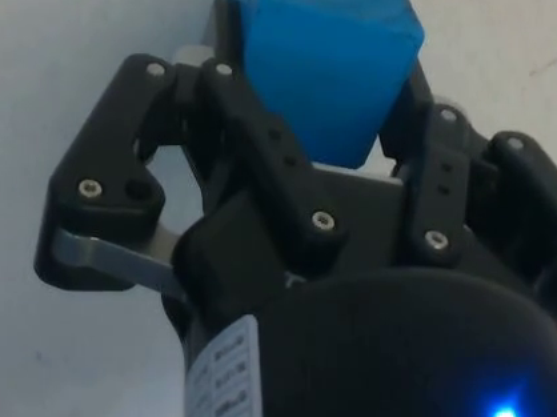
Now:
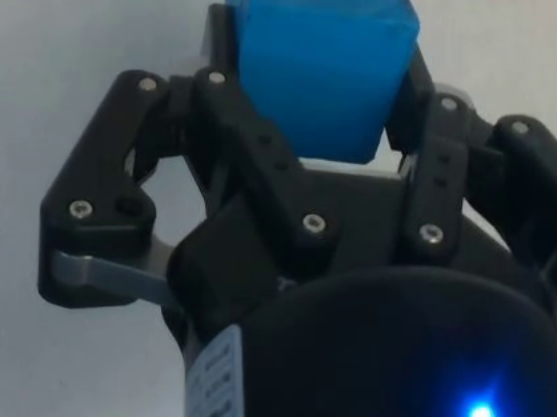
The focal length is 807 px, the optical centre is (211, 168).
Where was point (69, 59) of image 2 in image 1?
out of view
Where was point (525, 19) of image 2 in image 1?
out of view
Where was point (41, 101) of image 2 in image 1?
out of view
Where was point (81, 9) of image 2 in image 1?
out of view
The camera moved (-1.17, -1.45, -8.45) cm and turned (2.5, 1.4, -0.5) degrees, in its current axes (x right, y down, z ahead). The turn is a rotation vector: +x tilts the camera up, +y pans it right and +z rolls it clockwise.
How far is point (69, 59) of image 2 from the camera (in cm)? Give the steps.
In image 1: out of view, so can't triangulate
Depth by eye ≈ 42.7 cm
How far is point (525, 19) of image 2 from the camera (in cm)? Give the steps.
In image 1: out of view, so can't triangulate
Depth by eye ≈ 42.3 cm
